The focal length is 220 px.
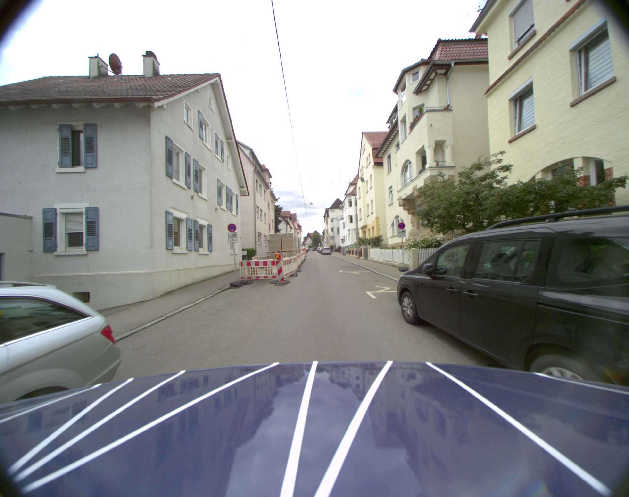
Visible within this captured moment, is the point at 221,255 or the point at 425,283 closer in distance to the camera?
the point at 425,283

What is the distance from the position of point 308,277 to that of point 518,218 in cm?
912

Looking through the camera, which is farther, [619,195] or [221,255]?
[221,255]

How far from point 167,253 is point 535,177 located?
13594mm

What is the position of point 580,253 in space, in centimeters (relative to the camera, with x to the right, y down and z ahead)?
(217, 2, 181)

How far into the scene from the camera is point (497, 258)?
2626mm

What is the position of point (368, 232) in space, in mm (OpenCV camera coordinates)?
(7385, -2549, 30626)

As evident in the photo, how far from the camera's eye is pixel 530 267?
7.12 feet

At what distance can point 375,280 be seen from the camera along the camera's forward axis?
1117cm

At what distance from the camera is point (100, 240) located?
25.4 feet

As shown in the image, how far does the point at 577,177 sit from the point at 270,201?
29.2m

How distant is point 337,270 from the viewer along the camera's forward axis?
1589cm

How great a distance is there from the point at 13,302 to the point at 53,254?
5.74 ft

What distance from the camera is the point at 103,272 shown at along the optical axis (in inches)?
304

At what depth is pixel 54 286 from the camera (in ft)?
25.0

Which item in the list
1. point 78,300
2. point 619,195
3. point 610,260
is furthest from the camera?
point 78,300

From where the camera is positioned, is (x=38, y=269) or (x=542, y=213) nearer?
(x=542, y=213)

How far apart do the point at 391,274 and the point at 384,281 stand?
7.53ft

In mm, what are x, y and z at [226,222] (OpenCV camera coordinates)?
(-5949, -1923, 14717)

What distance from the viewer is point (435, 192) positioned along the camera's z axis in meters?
10.1

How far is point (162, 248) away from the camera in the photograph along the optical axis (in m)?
8.40

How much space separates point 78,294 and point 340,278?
1033 cm

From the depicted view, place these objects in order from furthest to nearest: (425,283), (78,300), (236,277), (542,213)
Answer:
(236,277)
(78,300)
(542,213)
(425,283)
